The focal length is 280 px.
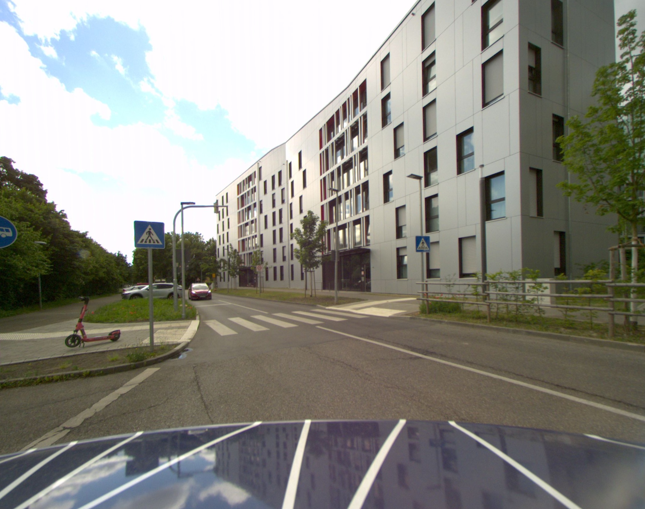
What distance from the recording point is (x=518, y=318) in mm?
7523

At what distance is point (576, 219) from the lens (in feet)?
49.4

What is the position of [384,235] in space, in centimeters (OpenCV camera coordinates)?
(449, -133, 2138)

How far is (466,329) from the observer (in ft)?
25.4

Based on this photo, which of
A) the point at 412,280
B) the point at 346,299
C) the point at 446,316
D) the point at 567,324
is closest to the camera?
the point at 567,324

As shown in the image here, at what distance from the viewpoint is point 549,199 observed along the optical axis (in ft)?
46.2

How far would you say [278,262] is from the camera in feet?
138

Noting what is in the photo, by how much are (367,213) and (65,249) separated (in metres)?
22.0

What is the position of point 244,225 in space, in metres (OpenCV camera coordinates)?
(-15.06, -5.42, 53.19)

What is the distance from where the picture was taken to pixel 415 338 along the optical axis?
7170 millimetres

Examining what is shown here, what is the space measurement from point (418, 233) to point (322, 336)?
12.6 metres

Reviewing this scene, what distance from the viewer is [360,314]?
12076 mm

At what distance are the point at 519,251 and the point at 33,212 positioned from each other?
95.2 ft

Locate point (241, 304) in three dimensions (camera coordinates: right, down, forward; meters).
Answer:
(-6.01, 3.67, 19.92)

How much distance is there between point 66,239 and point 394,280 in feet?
81.4

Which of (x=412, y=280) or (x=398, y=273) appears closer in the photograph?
(x=412, y=280)

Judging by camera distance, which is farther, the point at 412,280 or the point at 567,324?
the point at 412,280

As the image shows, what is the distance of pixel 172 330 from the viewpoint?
936cm

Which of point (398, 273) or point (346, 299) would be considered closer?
point (346, 299)

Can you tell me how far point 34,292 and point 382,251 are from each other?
26.7 metres

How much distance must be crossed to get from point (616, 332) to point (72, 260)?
2775 cm

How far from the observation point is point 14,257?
13.5 metres

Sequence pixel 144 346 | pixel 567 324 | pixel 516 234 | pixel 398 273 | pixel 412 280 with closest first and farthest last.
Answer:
pixel 144 346, pixel 567 324, pixel 516 234, pixel 412 280, pixel 398 273
